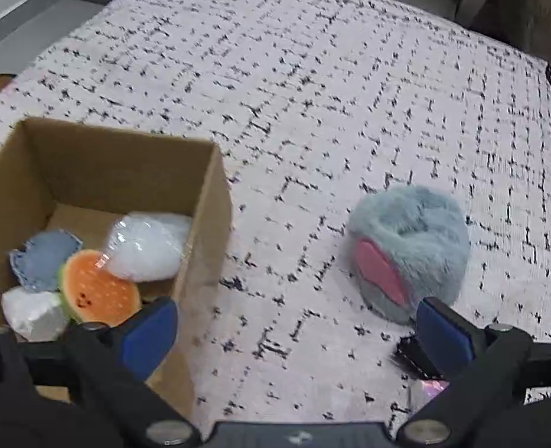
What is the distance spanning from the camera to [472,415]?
0.209ft

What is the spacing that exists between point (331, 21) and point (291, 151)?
10.42 inches

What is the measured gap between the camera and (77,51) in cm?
45.9

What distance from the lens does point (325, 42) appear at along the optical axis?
0.515 metres

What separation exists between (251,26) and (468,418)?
21.43 inches

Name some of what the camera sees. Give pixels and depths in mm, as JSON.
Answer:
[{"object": "watermelon plush", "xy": [99, 286], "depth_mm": 269}, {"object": "bed", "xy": [332, 88], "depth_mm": 463}, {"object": "cardboard box", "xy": [208, 218], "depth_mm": 255}]

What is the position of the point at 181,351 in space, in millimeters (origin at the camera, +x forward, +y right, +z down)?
(226, -51, 68)

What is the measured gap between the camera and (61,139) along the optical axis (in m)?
0.282

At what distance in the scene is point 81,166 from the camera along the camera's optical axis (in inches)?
11.88

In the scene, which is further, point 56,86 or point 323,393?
point 56,86

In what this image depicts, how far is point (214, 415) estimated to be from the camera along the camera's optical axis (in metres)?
0.262

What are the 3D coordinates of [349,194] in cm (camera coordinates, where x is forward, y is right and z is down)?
(37.1, 6.3, -2.5)

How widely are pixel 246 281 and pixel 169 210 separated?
79 mm

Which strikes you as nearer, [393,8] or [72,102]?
[72,102]

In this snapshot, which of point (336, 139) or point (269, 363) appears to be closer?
point (269, 363)

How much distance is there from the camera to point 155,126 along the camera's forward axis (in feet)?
1.336

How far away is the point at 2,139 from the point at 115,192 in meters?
0.174

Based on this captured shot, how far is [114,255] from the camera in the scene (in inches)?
10.60
